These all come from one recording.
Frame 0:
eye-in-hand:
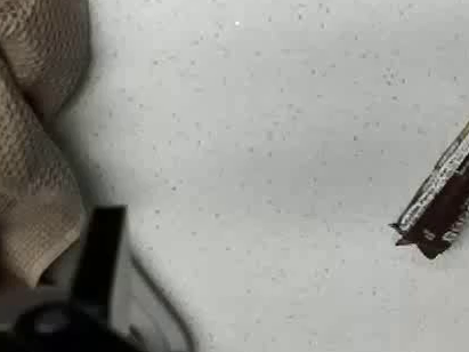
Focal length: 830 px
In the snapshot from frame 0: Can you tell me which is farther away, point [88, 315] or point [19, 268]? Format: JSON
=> {"answer": "point [19, 268]"}
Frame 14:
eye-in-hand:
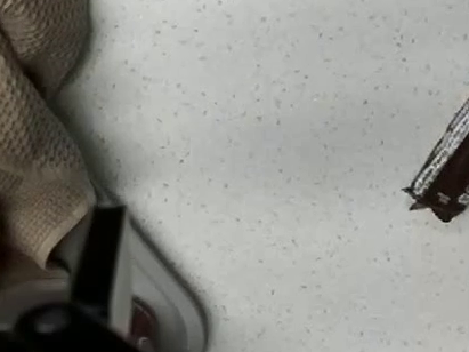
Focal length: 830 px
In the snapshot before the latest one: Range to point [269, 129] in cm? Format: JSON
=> {"answer_cm": 52.2}
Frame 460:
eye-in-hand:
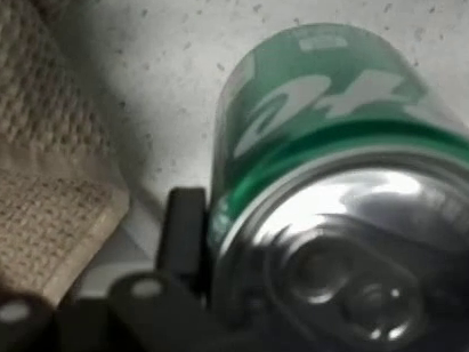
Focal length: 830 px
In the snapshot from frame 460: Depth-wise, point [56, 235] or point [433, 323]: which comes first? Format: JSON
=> {"answer": "point [433, 323]"}
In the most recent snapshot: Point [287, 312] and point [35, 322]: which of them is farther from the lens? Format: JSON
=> {"answer": "point [287, 312]"}
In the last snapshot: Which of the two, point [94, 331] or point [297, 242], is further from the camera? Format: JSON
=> {"answer": "point [297, 242]"}
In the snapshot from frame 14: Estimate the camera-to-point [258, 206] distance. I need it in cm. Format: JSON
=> {"answer_cm": 54.2}
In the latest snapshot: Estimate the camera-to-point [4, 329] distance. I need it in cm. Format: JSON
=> {"answer_cm": 11.2}
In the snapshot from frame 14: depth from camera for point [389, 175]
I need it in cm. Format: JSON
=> {"answer_cm": 53.1}
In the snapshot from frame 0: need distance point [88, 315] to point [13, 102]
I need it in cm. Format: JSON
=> {"answer_cm": 36.2}
